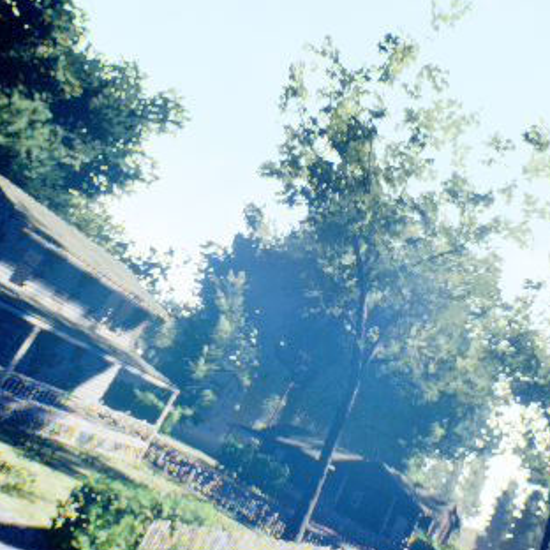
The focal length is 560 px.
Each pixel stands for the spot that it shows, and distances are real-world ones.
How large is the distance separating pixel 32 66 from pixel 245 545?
42.6 meters

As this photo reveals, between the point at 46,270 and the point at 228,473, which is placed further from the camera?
the point at 228,473

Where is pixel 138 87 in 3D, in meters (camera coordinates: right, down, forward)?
(-12.89, -18.36, 57.85)

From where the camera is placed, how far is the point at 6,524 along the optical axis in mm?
14119

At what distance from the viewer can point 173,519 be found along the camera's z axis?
15.9 m

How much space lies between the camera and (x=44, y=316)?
27.1 m

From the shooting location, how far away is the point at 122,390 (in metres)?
59.2

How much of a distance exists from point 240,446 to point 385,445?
31975 millimetres

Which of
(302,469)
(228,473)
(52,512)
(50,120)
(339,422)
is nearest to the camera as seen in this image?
(52,512)

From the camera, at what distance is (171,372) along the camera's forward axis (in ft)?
207

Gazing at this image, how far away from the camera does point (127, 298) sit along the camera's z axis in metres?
35.6

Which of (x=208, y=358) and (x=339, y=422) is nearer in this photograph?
(x=339, y=422)

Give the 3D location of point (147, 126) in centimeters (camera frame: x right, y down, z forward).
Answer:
(-1120, -1355, 5369)

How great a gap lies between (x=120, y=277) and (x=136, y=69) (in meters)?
31.2

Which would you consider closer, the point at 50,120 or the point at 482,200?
the point at 482,200

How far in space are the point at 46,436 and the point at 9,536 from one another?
14.4 m

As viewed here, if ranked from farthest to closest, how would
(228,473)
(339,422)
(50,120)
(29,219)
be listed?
1. (228,473)
2. (50,120)
3. (29,219)
4. (339,422)

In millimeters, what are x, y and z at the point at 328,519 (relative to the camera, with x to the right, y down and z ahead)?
(5044, 21667, 49599)

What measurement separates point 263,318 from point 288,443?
2241 centimetres

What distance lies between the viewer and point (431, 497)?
54242 millimetres

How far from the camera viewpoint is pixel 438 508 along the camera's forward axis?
2041 inches

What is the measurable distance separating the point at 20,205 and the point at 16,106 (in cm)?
1306

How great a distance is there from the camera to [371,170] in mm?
26003
